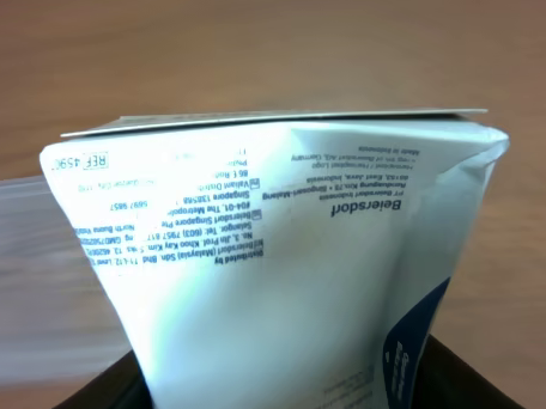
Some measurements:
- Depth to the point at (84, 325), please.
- Roughly 14.5 in from the viewpoint.
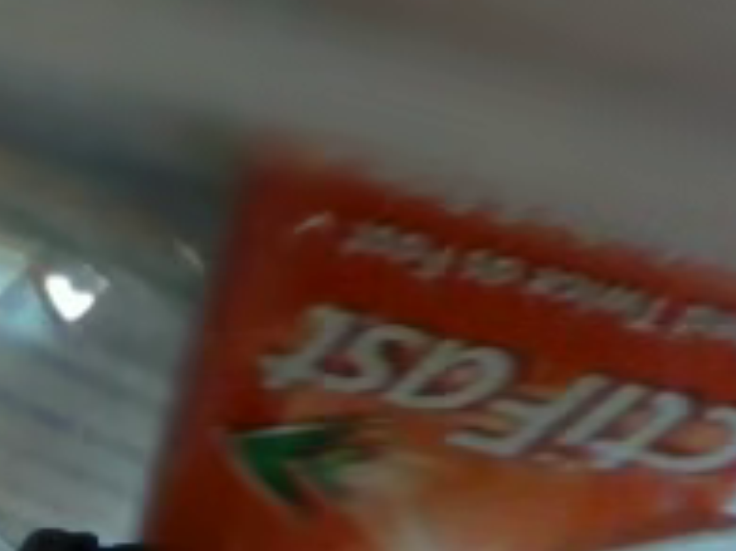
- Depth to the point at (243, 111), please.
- Roughly 4.6 in from the viewpoint.
